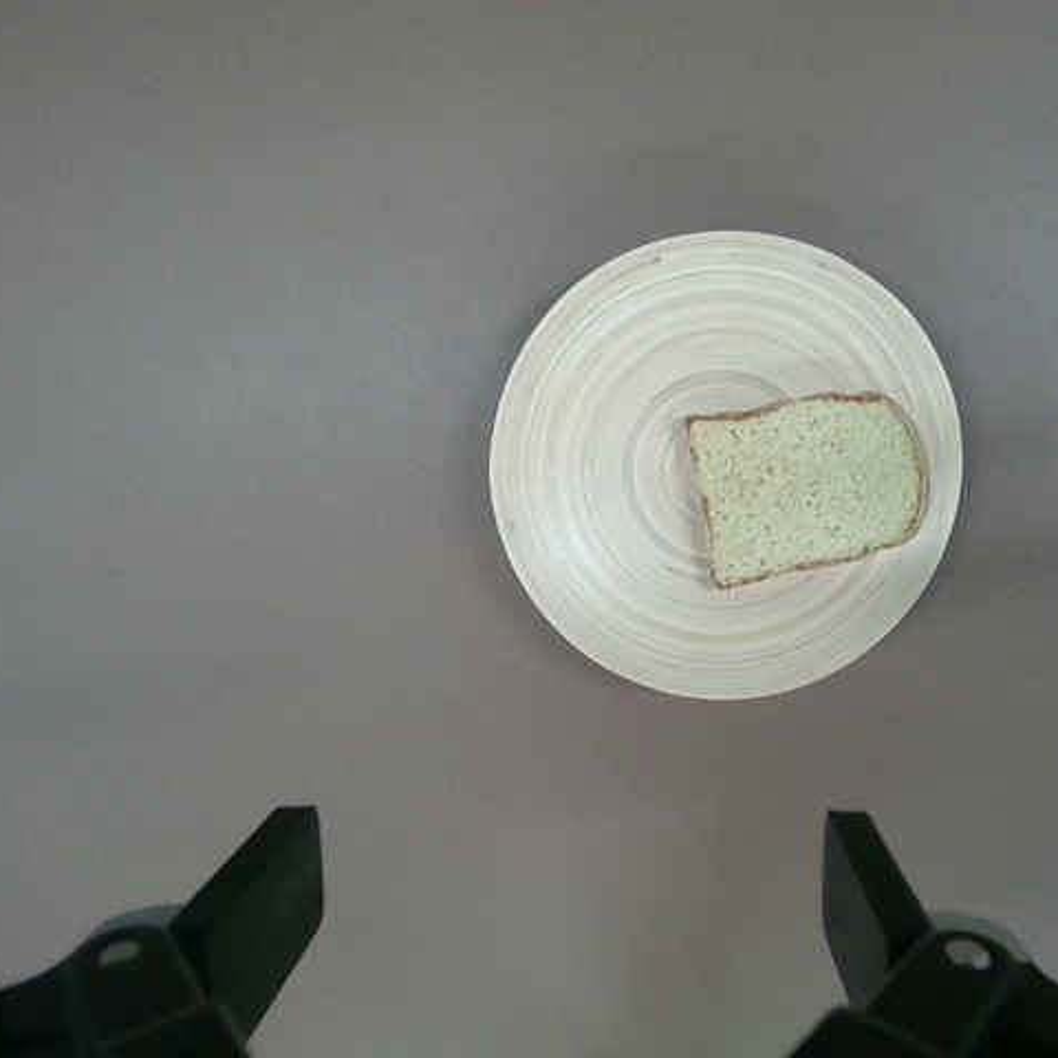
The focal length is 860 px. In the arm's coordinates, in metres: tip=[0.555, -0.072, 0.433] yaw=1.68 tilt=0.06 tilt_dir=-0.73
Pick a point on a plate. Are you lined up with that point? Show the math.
Plate: at (710, 320)
Where the gripper would land: (638, 550)
Gap right in the image ≈ 0.049 m
Gap up in the image ≈ 0.151 m
Image right, in the arm's axes = (cos(yaw), sin(yaw)) = (cos(1.68), sin(1.68)) = (-0.109, 0.994)
Image up, in the arm's axes = (-sin(yaw), cos(yaw)) = (-0.994, -0.109)
Move = gap right × image right + gap up × image up = 0.049 × (-0.109, 0.994) + 0.151 × (-0.994, -0.109) = (-0.155, 0.032) m
New position = tip + move = (0.555, -0.072) + (-0.155, 0.032) = (0.400, -0.040) m
Distance to move = √((-0.155)² + 0.032²) = 0.158 m
Lined up (within 0.02 m)? 0.158 ≥ 0.02, so no
